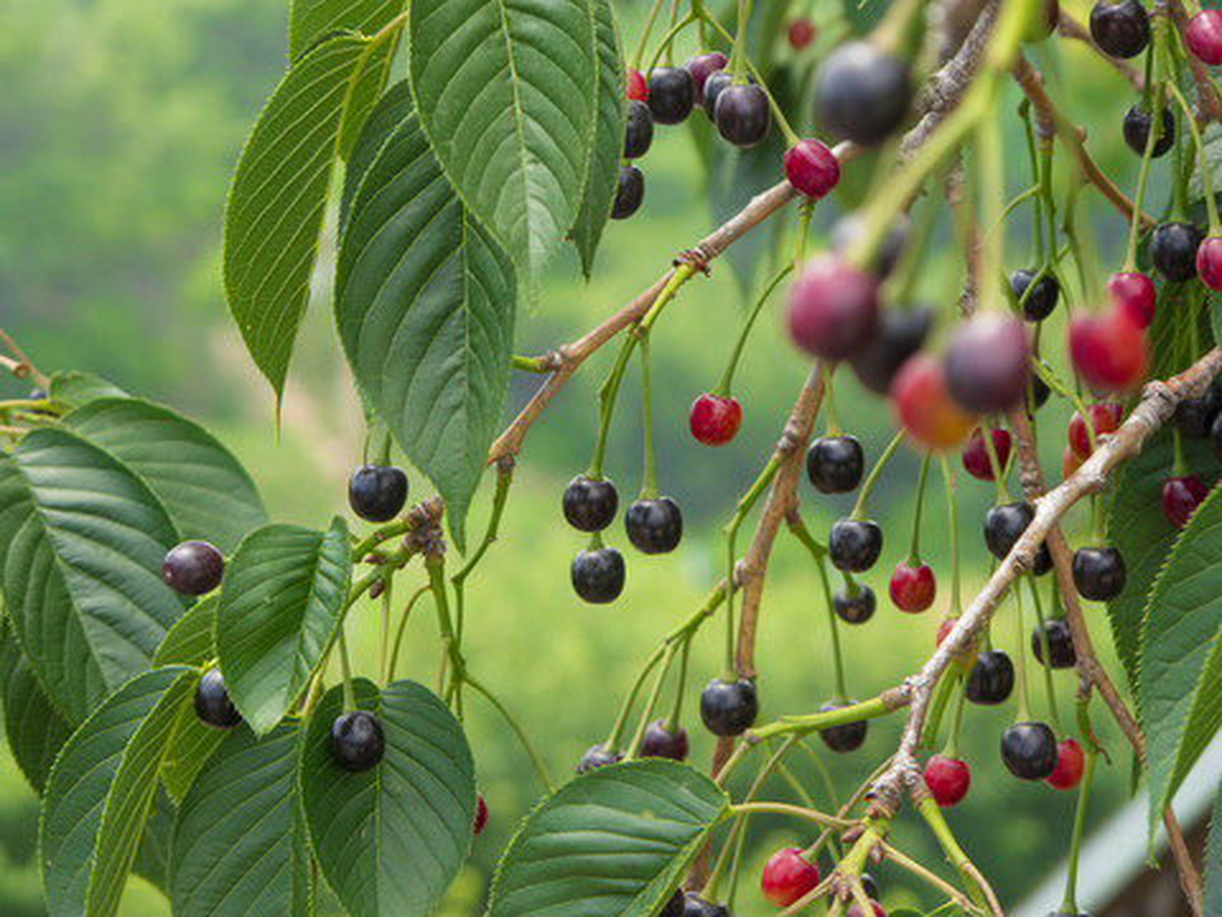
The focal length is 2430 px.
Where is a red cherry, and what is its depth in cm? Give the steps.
Location: (833, 309)
Edge pixels: (828, 357), (836, 258)
Span in the image = sqrt((836 - 828)^2 + (357 - 258)^2) = 99 px
Real span: about 1.1 cm
Depth = focal length * real span / span in the image = 2430 * 1.1 / 99 = 27.0 cm
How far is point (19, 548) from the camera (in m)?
0.596
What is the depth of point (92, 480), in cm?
60.4
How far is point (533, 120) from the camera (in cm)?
43.8
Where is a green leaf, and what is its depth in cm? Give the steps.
Location: (428, 317)
Edge pixels: (403, 123), (464, 541)
Span in the image = sqrt((464 - 403)^2 + (541 - 123)^2) = 422 px
Real span: about 8.2 cm
Depth = focal length * real span / span in the image = 2430 * 8.2 / 422 = 47.2 cm
